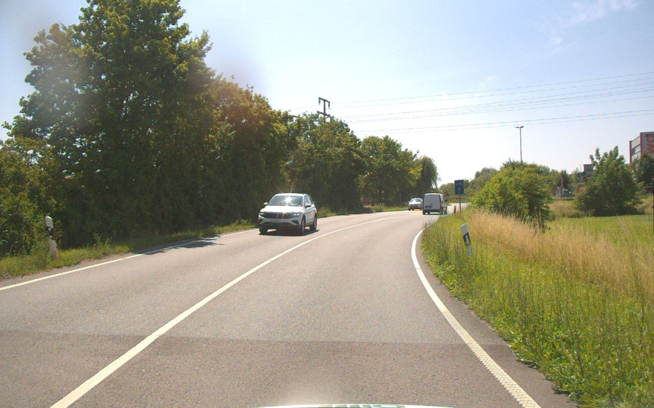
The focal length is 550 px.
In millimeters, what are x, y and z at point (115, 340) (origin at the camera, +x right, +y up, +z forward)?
(-2323, -1429, 5894)

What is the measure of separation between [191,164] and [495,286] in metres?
17.9

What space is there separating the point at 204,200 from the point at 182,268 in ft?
47.3

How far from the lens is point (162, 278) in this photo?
1029cm

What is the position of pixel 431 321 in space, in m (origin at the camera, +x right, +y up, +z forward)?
(1.28, -1.48, 7.08)

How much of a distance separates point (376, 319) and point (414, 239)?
46.7 ft

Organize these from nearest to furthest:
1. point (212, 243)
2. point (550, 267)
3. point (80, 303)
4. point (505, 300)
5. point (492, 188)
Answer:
point (505, 300), point (80, 303), point (550, 267), point (212, 243), point (492, 188)

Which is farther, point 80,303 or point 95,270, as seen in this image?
point 95,270

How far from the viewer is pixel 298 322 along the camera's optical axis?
6.95 meters

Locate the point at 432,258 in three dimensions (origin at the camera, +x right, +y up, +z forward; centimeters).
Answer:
(243, -133, 1333)

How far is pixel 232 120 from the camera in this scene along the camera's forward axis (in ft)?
95.7

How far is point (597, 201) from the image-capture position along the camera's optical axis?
262 ft

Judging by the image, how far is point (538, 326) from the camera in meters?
5.40

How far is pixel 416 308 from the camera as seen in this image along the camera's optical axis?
7962mm

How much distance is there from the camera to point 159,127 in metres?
21.2

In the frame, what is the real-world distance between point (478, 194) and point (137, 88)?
19.4 metres

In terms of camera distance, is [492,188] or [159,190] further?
[492,188]

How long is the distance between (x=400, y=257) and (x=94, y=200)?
990cm

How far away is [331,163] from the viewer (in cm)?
4850

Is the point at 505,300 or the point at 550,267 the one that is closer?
the point at 505,300

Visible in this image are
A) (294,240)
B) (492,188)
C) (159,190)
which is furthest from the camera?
(492,188)

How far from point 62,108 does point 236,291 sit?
586 inches

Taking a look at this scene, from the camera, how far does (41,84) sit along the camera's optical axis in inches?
743
